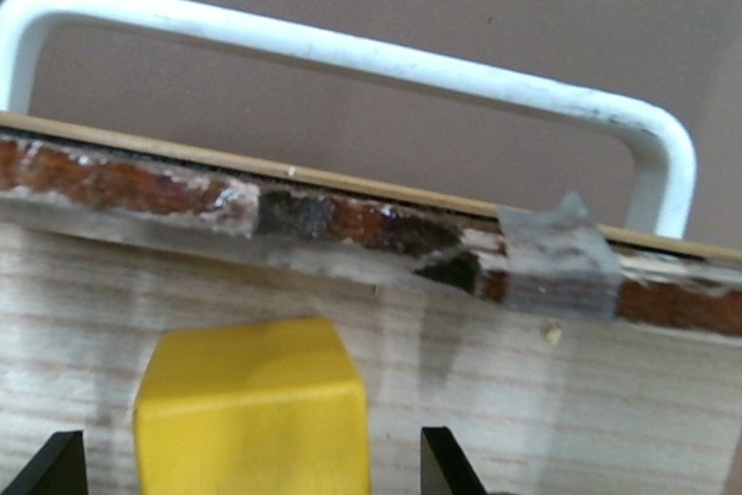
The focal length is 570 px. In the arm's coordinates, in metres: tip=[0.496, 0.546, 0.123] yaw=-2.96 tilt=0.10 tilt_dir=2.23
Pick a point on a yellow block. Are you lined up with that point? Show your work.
Yellow block: at (252, 451)
Spot straight below the gripper: (253, 439)
Offset right in the picture ≈ 0.000 m
Offset up in the picture ≈ 0.024 m (measured parallel to the ground, though from here the point appears below the landing spot)
Picture right, in the arm's axes = (cos(yaw), sin(yaw)) = (cos(-2.96), sin(-2.96)) = (-0.984, -0.181)
Picture up, in the arm's axes = (-sin(yaw), cos(yaw)) = (0.181, -0.984)
Move = offset right · picture right + offset up · picture up = 0.000 · (-0.984, -0.181) + 0.024 · (0.181, -0.984) = (0.004, -0.024) m
Goal = tip + move = (0.496, 0.546) + (0.004, -0.024) = (0.500, 0.522) m
Length of the move = √(0.004² + (-0.024)²) = 0.024 m
Lined up (within 0.02 m)? 0.024 ≥ 0.02, so no
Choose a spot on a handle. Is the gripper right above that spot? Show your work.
Handle: at (330, 47)
Spot straight below the gripper: (253, 439)
Offset right in the picture ≈ 0.018 m
Offset up in the picture ≈ 0.105 m
Picture right, in the arm's axes = (cos(yaw), sin(yaw)) = (cos(-2.96), sin(-2.96)) = (-0.984, -0.181)
Picture up, in the arm's axes = (-sin(yaw), cos(yaw)) = (0.181, -0.984)
Move = offset right · picture right + offset up · picture up = 0.018 · (-0.984, -0.181) + 0.105 · (0.181, -0.984) = (0.001, -0.107) m
Goal = tip + move = (0.496, 0.546) + (0.001, -0.107) = (0.497, 0.439) m
Length of the move = √(0.001² + (-0.107)²) = 0.107 m
Lined up (within 0.02 m)? 0.107 ≥ 0.02, so no
